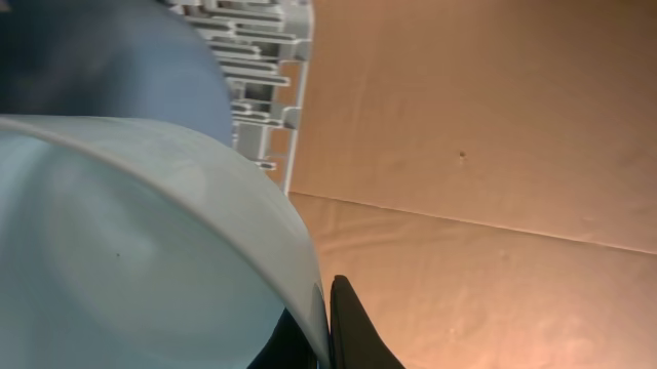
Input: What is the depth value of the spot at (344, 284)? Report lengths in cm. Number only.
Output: 9.0
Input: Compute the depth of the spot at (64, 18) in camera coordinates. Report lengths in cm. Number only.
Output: 14.3
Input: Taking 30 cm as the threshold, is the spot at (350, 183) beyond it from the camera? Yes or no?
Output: yes
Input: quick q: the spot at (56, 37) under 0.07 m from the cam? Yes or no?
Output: no
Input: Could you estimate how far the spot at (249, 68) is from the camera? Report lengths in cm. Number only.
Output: 37.5
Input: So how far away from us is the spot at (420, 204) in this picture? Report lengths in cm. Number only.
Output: 61.8
